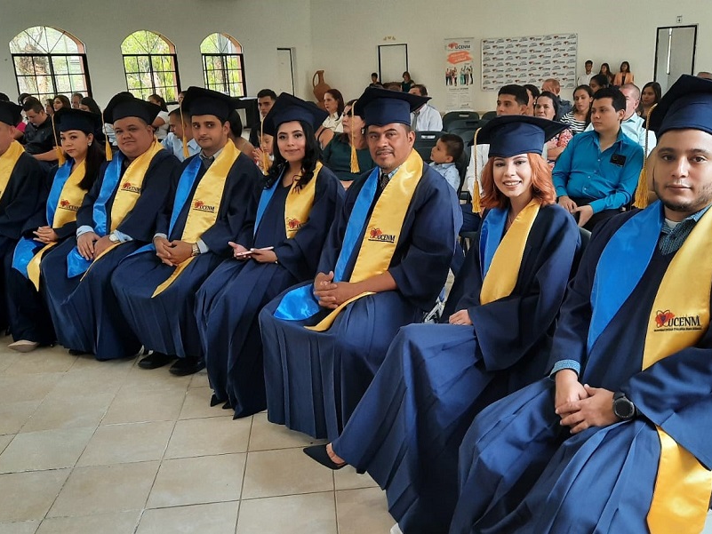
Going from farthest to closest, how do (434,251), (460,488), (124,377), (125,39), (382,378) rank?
1. (125,39)
2. (124,377)
3. (434,251)
4. (382,378)
5. (460,488)

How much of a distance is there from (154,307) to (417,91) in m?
5.42

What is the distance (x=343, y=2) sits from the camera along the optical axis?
16224mm

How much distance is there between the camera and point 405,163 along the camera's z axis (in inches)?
107

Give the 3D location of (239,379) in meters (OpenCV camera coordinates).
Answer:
(-0.54, 0.52, 3.00)

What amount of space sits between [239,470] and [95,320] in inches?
61.9

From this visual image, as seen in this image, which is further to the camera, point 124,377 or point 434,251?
point 124,377

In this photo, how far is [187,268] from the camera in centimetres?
338

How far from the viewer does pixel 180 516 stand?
7.56 ft

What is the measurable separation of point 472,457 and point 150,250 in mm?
2493

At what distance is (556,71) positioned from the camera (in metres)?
15.1

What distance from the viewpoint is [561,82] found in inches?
598

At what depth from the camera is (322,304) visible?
273 centimetres

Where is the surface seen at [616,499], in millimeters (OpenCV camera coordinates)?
(570, 510, 1411)

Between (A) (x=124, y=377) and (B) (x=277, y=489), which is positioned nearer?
(B) (x=277, y=489)

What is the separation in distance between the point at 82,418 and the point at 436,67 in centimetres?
1456

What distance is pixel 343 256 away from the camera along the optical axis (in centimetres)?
282

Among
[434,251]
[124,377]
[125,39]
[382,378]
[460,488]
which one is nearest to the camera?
[460,488]

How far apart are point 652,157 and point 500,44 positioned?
14.8 metres

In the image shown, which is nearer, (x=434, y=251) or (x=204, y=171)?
(x=434, y=251)

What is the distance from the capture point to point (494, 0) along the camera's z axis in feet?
49.8

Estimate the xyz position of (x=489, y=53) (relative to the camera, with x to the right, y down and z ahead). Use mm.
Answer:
(3213, -5138, 15566)

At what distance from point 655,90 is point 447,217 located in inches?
221
